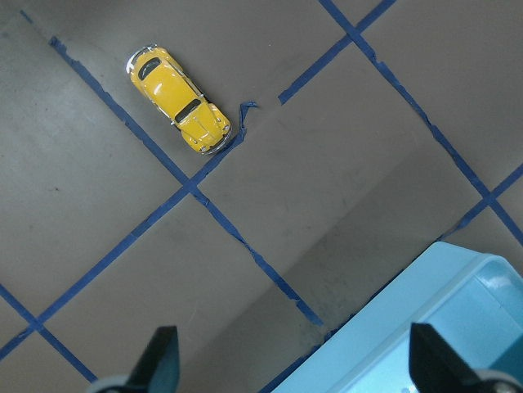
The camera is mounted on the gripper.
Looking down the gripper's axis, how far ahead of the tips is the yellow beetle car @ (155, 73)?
Approximately 8.6 inches
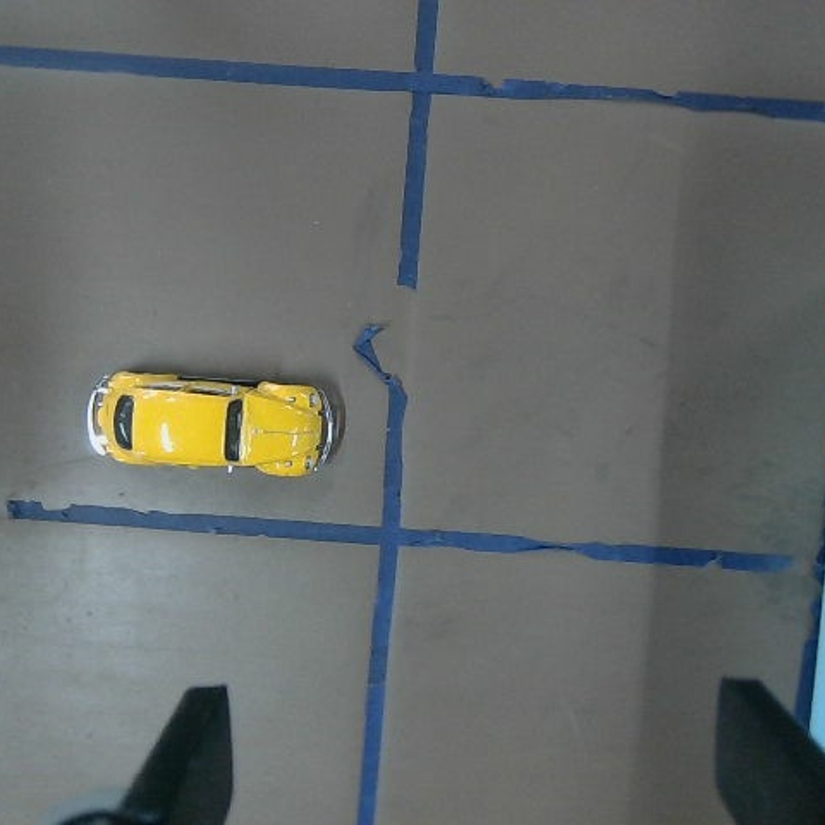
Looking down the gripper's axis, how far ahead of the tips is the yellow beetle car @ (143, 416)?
Approximately 9.2 inches
